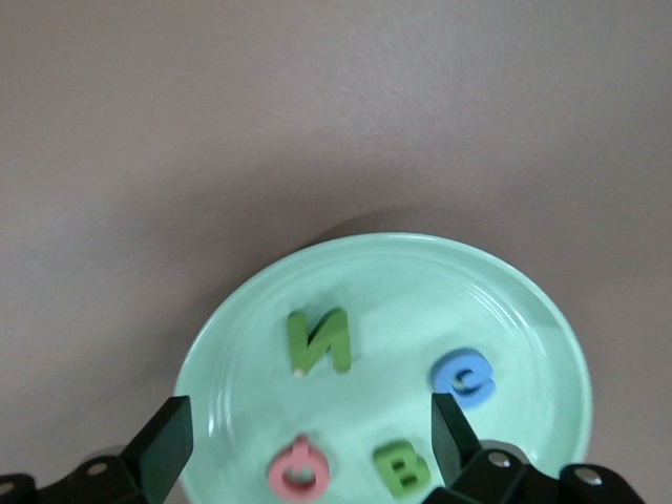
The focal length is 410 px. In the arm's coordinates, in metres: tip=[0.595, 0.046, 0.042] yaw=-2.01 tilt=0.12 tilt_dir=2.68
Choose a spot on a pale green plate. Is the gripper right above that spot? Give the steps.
Pale green plate: pixel (421, 298)
Going straight down, the gripper lands at: (316, 355)
Offset right in the image ~ 0.052 m
Offset up in the image ~ 0.026 m
Image right, in the arm's axes = (cos(yaw), sin(yaw)) = (cos(-2.01), sin(-2.01)) = (-0.425, -0.905)
Image up, in the arm's axes = (-sin(yaw), cos(yaw)) = (0.905, -0.425)
Move = offset right * image right + offset up * image up = 0.052 * (-0.425, -0.905) + 0.026 * (0.905, -0.425) = (0.001, -0.058) m
Goal = tip + move = (0.595, 0.046) + (0.001, -0.058) = (0.596, -0.012) m
Distance to move = sqrt(0.001**2 + (-0.058)**2) = 0.058 m
Lined up (within 0.02 m)? 0.058 >= 0.02, so no
